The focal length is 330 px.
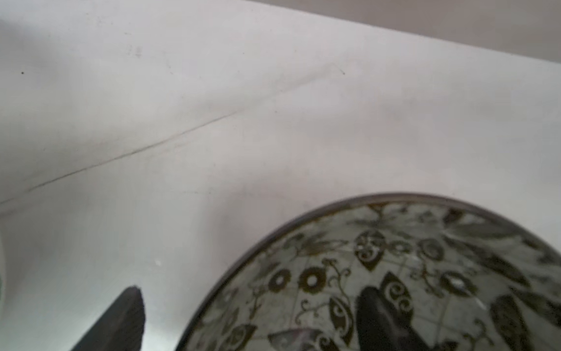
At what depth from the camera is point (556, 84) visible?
0.483ft

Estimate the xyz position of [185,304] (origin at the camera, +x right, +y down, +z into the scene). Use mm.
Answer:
(-38, 47, 137)

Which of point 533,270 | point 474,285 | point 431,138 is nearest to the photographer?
point 533,270

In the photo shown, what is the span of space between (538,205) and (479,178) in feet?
0.08

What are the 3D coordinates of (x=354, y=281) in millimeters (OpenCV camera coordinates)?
(26, 35, 132)

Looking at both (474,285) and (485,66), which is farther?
(485,66)

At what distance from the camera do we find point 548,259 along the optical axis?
0.295ft

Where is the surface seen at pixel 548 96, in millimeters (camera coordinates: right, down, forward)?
(112, -33, 147)

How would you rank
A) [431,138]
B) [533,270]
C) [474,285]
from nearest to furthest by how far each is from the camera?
[533,270]
[474,285]
[431,138]

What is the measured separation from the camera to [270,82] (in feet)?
0.44

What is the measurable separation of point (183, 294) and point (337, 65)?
0.353ft

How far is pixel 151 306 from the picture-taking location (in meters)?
0.14

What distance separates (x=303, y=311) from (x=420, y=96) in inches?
3.66

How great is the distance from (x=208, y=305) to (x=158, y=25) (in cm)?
10.6

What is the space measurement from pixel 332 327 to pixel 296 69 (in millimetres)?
94

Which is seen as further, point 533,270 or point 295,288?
point 295,288

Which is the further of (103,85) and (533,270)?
(103,85)

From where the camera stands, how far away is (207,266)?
0.448ft

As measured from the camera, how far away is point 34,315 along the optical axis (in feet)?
0.43

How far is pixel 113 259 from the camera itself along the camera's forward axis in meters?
0.13

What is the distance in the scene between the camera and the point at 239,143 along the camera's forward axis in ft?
0.44

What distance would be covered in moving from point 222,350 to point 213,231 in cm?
4.0
